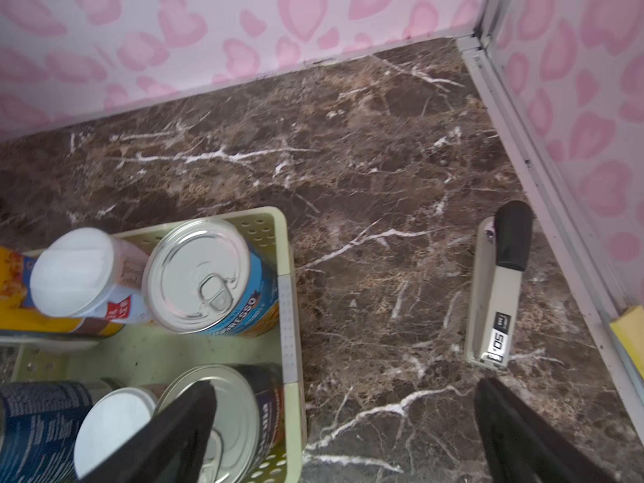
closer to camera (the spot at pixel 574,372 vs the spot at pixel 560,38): spot at pixel 574,372
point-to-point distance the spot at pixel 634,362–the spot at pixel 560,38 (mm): 367
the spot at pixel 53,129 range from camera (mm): 481
